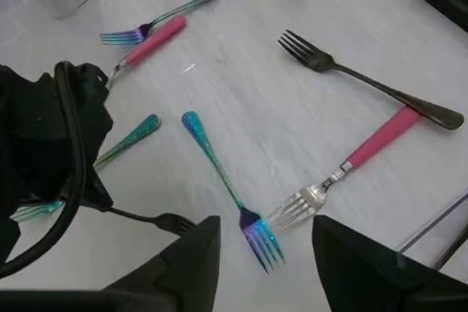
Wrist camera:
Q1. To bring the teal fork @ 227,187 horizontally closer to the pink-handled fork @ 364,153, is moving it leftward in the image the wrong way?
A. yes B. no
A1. A.

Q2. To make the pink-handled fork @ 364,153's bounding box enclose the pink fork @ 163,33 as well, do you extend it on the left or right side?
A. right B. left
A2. B.

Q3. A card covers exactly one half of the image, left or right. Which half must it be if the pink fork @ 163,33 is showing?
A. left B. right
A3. B.

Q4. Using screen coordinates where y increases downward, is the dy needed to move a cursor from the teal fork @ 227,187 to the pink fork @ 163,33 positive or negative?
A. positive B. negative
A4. B.

